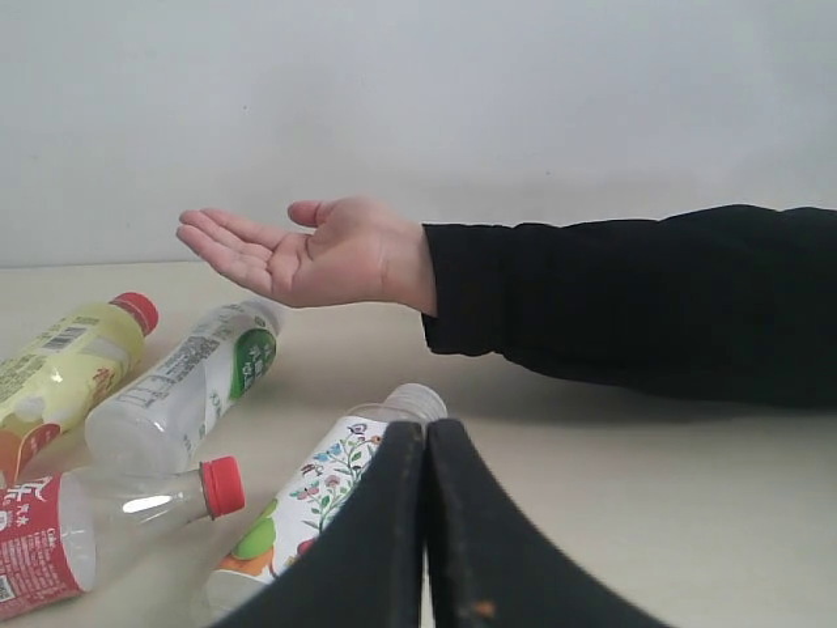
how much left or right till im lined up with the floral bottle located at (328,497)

Left: 4.2 centimeters

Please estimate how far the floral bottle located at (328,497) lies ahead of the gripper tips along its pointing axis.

15.7 centimeters

